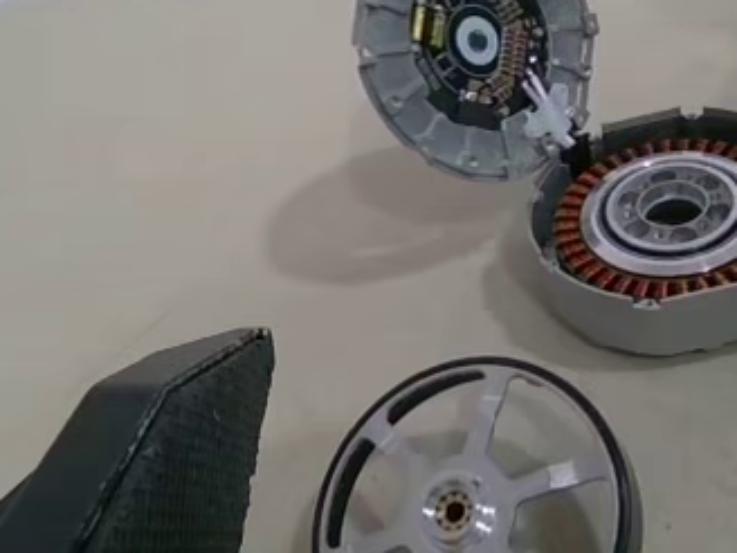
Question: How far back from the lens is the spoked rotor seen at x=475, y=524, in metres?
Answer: 0.206 m

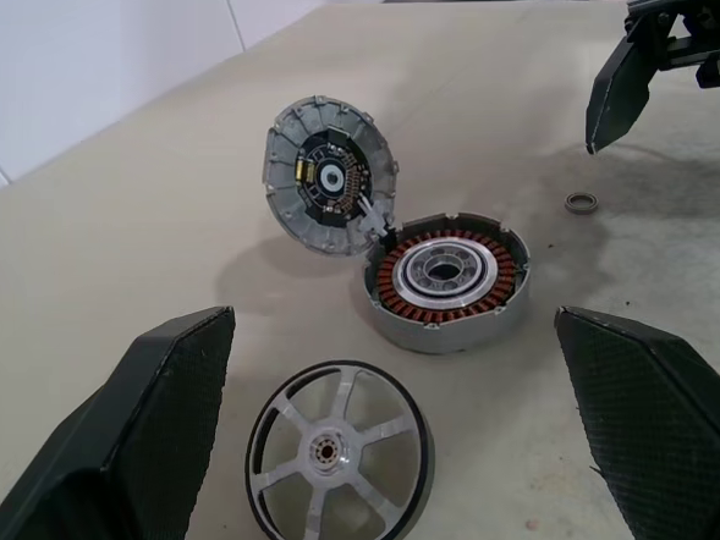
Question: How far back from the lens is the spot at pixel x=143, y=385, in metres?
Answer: 0.066 m

